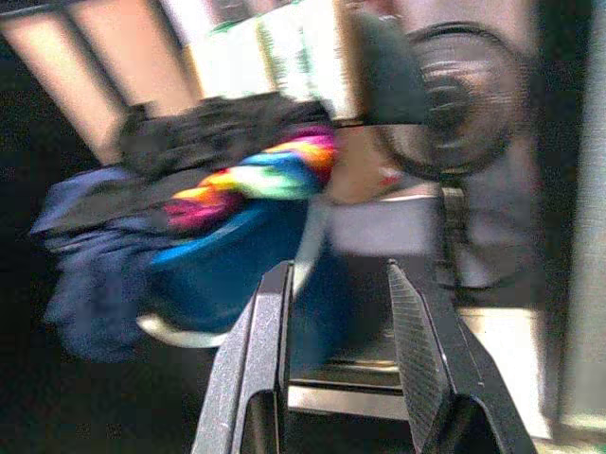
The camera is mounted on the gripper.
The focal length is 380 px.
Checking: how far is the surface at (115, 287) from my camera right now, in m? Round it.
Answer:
About 0.32 m
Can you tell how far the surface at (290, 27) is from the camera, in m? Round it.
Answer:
About 0.50 m
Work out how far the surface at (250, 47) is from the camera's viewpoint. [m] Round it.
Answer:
About 0.53 m
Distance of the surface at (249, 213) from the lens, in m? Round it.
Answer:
About 0.34 m
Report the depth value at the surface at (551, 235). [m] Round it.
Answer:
About 0.38 m
